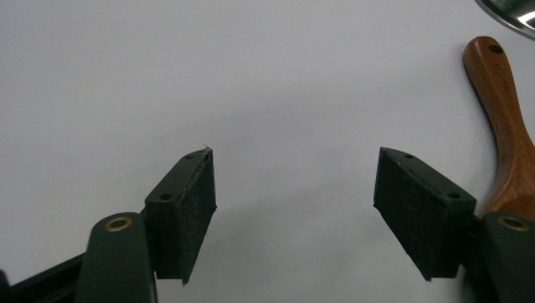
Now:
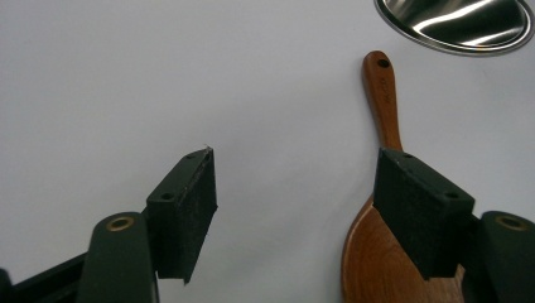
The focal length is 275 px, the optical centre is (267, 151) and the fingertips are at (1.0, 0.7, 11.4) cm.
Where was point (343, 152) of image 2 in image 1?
[451, 138]
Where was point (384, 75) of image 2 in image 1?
[498, 61]
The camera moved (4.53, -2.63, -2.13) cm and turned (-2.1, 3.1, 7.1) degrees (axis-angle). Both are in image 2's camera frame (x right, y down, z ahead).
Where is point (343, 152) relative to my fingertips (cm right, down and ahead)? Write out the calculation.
Match in image 1: (451, 138)
Lens distortion: small
Without the rotation = (451, 138) rotated by (2.1, -3.1, -7.1) degrees = (427, 107)
Parallax in x = 427 - 343 = 84 px
Pixels from centre = 427 - 267 = 160 px
Depth = (focal length * move right - pixels from centre * move ahead) / parallax = (275 * 4.53 - 160 * (-2.13)) / 84 = (1245.75 - (-340.8)) / 84 = 1586.55 / 84 = 18.9 cm
Right of the camera = (x - centre x) * depth / focal length = (343 - 267) * 18.9 / 275 = 5.2 cm
Down from the camera = (y - centre y) * depth / focal length = (152 - 151) * 18.9 / 275 = 0.1 cm
From the fingertips = (right, down, depth) - fingertips = (5.2, 0.1, 18.9) - (1.0, 0.7, 11.4) = (4.2, -0.6, 7.5) cm
Is that point where the fingertips would close? no
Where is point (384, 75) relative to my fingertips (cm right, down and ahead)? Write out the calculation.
Match in image 1: (498, 61)
Lens distortion: small
Without the rotation = (498, 61) rotated by (2.1, -3.1, -7.1) degrees = (464, 27)
Parallax in x = 464 - 384 = 80 px
Pixels from centre = 464 - 267 = 197 px
Depth = (focal length * move right - pixels from centre * move ahead) / parallax = (275 * 4.53 - 197 * (-2.13)) / 80 = (1245.75 - (-419.61)) / 80 = 1665.36 / 80 = 20.8 cm
Right of the camera = (x - centre x) * depth / focal length = (384 - 267) * 20.8 / 275 = 8.8 cm
Down from the camera = (y - centre y) * depth / focal length = (75 - 151) * 20.8 / 275 = -5.7 cm
From the fingertips = (right, down, depth) - fingertips = (8.8, -5.7, 20.8) - (1.0, 0.7, 11.4) = (7.8, -6.4, 9.4) cm
Is that point where the fingertips would close? no
